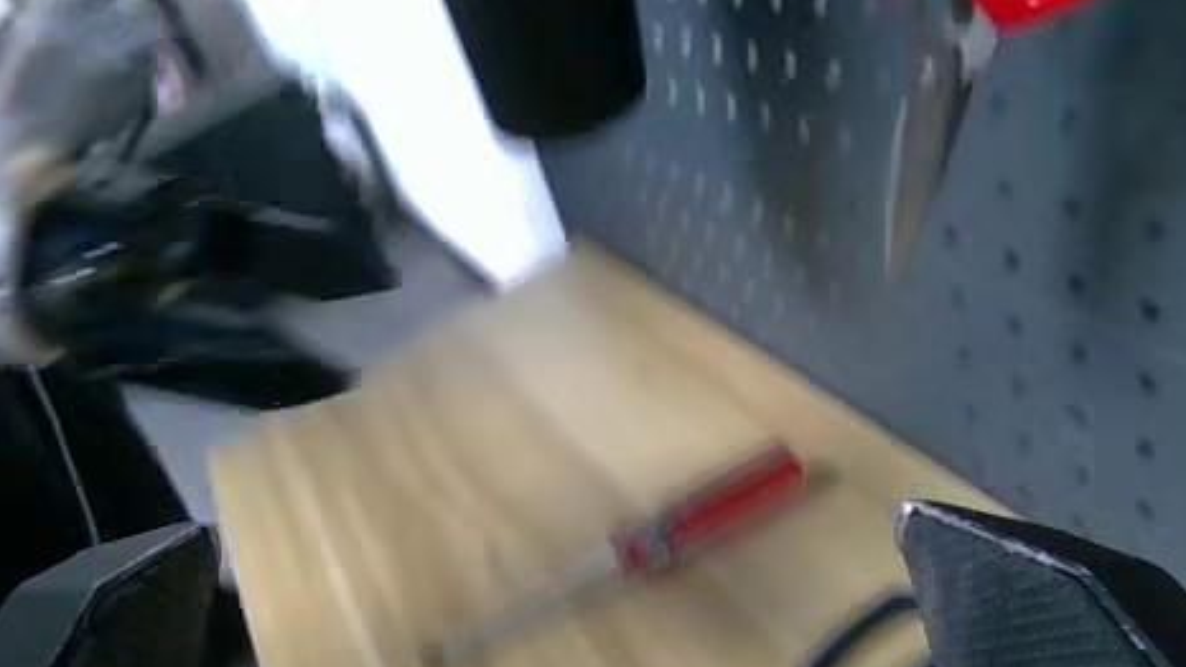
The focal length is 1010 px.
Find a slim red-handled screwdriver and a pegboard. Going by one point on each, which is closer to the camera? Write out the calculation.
Slim red-handled screwdriver: at (764, 484), depth ≈ 41.7 cm
Pegboard: at (1080, 347), depth ≈ 29.5 cm
Depths: 29.5 < 41.7
Closer: pegboard
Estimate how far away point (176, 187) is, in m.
0.302
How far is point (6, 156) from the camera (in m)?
0.274
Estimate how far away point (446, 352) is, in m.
0.616
